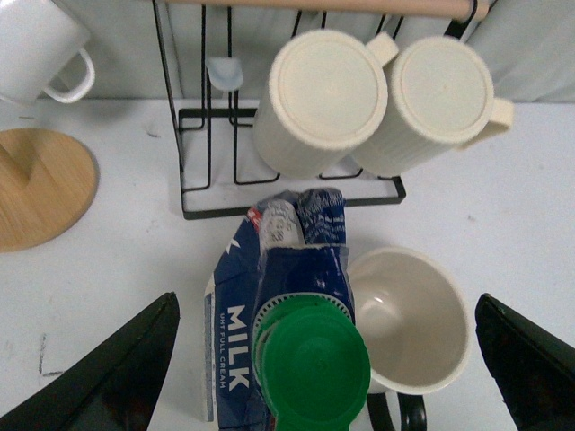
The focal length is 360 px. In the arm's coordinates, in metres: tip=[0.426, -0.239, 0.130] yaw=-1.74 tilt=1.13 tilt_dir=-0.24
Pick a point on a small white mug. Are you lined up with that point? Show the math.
Small white mug: pixel (40, 49)
Going straight down, the gripper lands at: (318, 296)
Gap right in the picture ≈ -0.158 m
Gap up in the picture ≈ 0.172 m
Picture right, in the arm's axes = (cos(yaw), sin(yaw)) = (cos(-1.74), sin(-1.74)) = (-0.168, -0.986)
Picture up, in the arm's axes = (-sin(yaw), cos(yaw)) = (0.986, -0.168)
Move = gap right * picture right + gap up * picture up = -0.158 * (-0.168, -0.986) + 0.172 * (0.986, -0.168) = (0.196, 0.127) m
Target = tip + move = (0.426, -0.239) + (0.196, 0.127) = (0.622, -0.112) m
Length of the move = sqrt(0.196^2 + 0.127^2) = 0.234 m
Lined up (within 0.02 m)? 0.234 >= 0.02, so no
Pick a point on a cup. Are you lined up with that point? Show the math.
Cup: pixel (413, 314)
Going straight down, the gripper lands at: (318, 296)
Gap right in the picture ≈ 0.127 m
Gap up in the picture ≈ 0.064 m (as if seen from straight overhead; perspective puts the point's pixel below the landing spot)
Picture right, in the arm's axes = (cos(yaw), sin(yaw)) = (cos(-1.74), sin(-1.74)) = (-0.168, -0.986)
Picture up, in the arm's axes = (-sin(yaw), cos(yaw)) = (0.986, -0.168)
Move = gap right * picture right + gap up * picture up = 0.127 * (-0.168, -0.986) + 0.064 * (0.986, -0.168) = (0.042, -0.136) m
Target = tip + move = (0.426, -0.239) + (0.042, -0.136) = (0.468, -0.375) m
Length of the move = sqrt(0.042^2 + (-0.136)^2) = 0.142 m
Lined up (within 0.02 m)? 0.142 >= 0.02, so no
